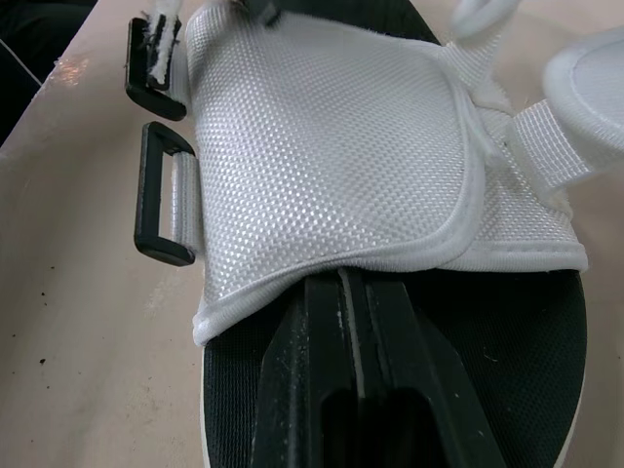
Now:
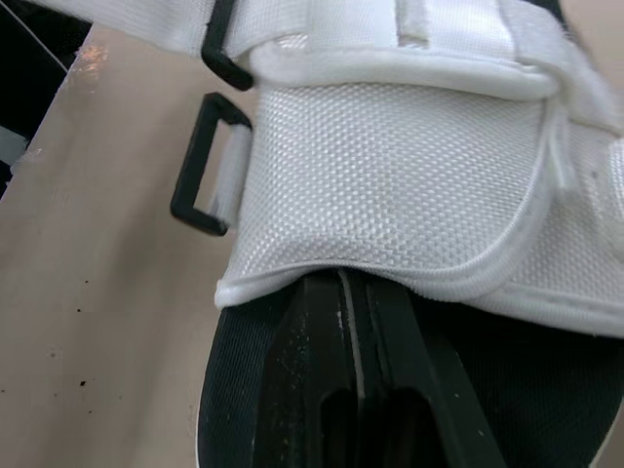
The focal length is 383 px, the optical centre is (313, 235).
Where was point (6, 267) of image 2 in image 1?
out of view
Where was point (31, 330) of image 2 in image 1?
out of view
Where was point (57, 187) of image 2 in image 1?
[31, 185]
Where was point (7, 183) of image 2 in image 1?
out of view
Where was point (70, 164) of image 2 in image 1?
[45, 163]
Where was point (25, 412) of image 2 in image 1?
out of view
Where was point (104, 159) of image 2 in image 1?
[80, 159]
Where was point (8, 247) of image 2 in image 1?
out of view
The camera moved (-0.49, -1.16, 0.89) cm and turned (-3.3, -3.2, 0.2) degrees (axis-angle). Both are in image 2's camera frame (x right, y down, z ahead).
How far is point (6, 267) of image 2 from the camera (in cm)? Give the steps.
In image 1: out of view, so can't triangulate
Depth ≈ 15.3 cm
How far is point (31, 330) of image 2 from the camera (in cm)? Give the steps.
In image 1: out of view, so can't triangulate
Depth ≈ 13.3 cm
